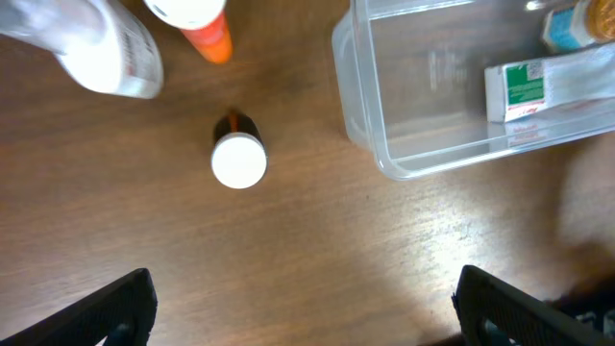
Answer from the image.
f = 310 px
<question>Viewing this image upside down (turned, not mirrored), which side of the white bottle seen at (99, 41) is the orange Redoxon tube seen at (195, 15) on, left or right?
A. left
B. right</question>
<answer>A. left</answer>
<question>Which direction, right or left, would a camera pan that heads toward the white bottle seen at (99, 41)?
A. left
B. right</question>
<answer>A. left</answer>
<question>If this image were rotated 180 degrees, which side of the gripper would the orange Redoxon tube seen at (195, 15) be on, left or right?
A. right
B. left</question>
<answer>A. right</answer>
